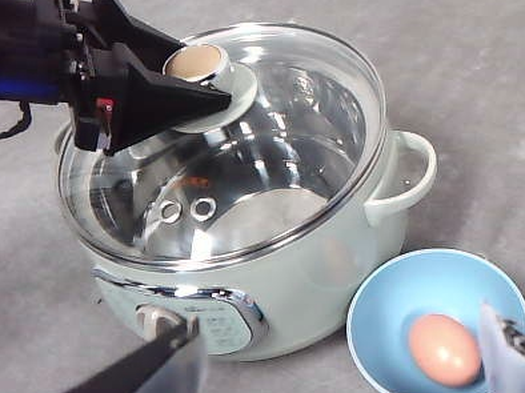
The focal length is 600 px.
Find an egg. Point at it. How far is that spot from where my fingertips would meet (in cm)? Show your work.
Where the fingertips would meet: at (345, 332), depth: about 13.4 cm
Egg: at (444, 348), depth: about 40.1 cm
Ahead = object depth - fingertip depth = 40.1 - 13.4 = 26.7 cm
Right of the fingertips: about 6.5 cm
Down from the fingertips: about 6.2 cm
Distance = sqrt(ahead^2 + right^2 + down^2) = sqrt(26.7^2 + 6.5^2 + 6.2^2) = 28.2 cm
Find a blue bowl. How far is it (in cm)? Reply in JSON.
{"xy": [425, 281], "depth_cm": 43.8}
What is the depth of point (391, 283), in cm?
43.0
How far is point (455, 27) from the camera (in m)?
0.679
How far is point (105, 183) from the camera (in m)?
0.446
